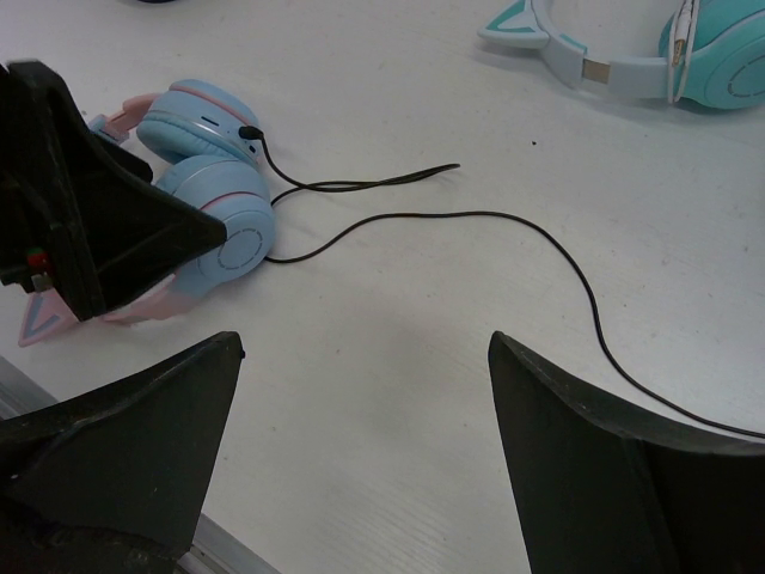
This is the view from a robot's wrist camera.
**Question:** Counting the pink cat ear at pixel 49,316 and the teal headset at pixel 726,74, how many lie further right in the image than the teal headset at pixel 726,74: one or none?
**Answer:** none

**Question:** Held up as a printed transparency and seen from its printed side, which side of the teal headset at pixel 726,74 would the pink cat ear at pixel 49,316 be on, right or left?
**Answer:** left

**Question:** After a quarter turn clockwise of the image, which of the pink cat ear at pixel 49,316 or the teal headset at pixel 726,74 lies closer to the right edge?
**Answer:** the teal headset

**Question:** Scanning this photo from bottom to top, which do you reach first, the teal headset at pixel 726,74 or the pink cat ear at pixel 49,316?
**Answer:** the pink cat ear

